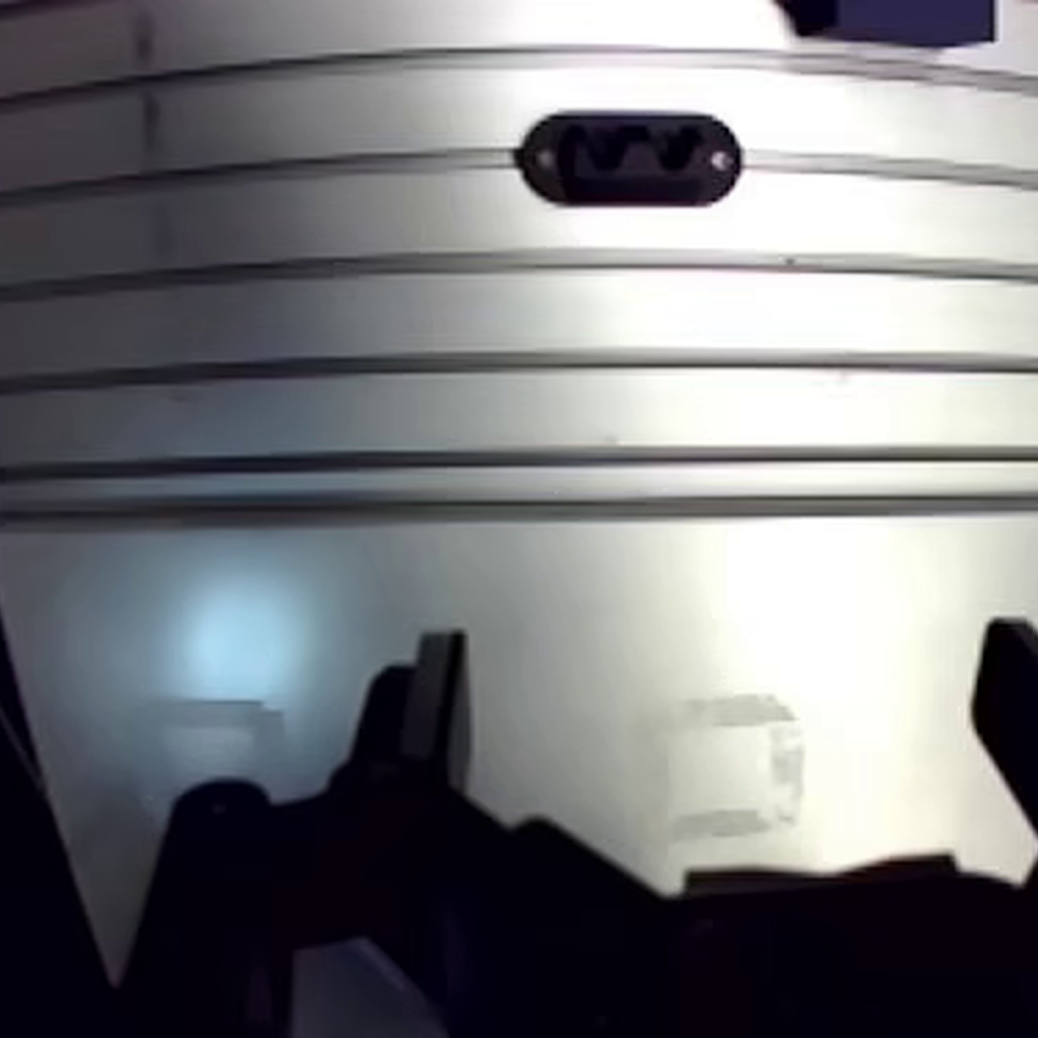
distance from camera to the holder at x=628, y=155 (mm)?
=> 463 mm
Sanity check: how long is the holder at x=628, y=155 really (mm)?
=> 107 mm
